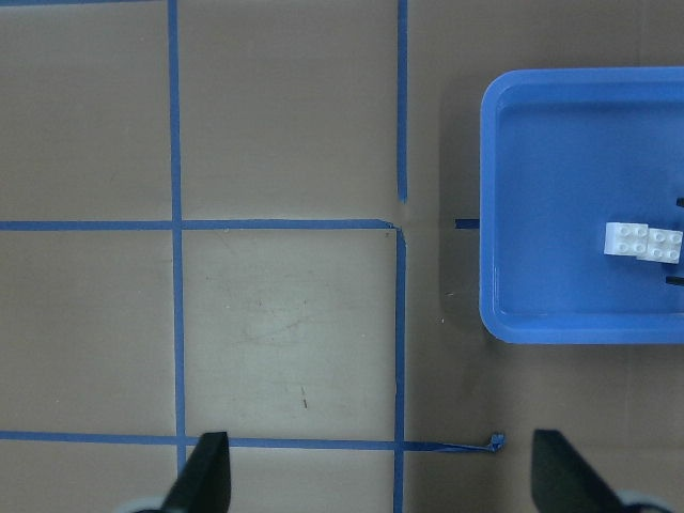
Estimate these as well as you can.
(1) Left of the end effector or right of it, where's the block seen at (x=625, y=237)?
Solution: right
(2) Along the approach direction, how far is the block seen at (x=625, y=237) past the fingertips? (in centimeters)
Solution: roughly 33.9 cm
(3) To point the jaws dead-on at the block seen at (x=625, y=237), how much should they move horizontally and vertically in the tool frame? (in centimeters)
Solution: right: 26.3 cm, then up: 4.0 cm
